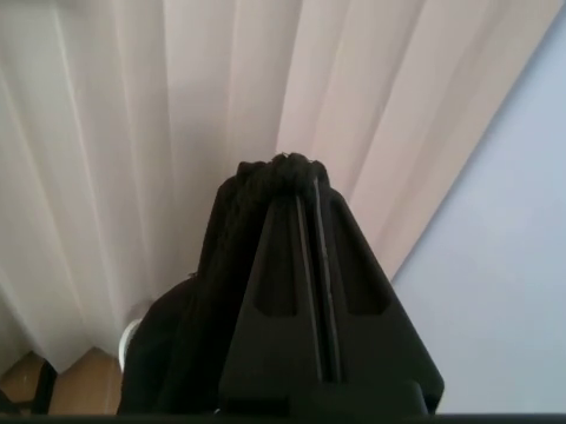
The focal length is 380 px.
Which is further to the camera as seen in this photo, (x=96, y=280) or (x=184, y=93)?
(x=96, y=280)

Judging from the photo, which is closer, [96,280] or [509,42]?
[509,42]

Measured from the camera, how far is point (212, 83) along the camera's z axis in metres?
0.60

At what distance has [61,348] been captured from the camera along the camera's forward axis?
113.7cm

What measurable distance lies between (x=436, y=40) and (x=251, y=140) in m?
0.34

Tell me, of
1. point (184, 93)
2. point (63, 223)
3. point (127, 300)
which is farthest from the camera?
point (127, 300)

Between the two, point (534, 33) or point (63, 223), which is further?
point (63, 223)

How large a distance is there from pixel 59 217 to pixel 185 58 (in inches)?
19.73

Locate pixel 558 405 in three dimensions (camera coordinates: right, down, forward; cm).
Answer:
(46.8, 33.0, 65.5)

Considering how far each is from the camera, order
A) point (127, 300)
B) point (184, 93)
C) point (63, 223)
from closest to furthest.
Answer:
point (184, 93), point (63, 223), point (127, 300)

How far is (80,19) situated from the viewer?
1.693ft

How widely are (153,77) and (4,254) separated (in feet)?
1.78

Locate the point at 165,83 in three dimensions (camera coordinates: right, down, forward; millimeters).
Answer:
(-182, -199, 589)

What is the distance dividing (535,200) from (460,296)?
11.40 inches

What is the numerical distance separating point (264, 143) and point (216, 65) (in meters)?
0.17

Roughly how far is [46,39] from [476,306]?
915 mm

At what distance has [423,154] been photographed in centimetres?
80.4

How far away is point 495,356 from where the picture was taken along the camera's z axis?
774 mm

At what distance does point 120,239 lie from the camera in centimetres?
85.4

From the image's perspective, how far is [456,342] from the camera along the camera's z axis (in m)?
0.89

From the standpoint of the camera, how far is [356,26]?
0.57m

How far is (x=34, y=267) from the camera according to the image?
35.17 inches

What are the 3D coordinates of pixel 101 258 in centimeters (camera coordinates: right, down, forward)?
(-40.6, 10.4, 85.2)
